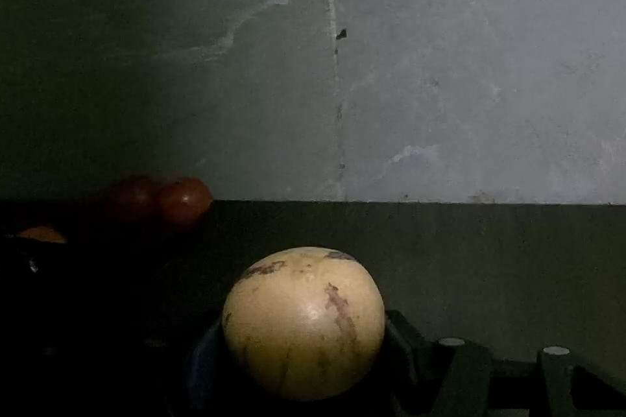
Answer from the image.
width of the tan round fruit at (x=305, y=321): 44 millimeters.
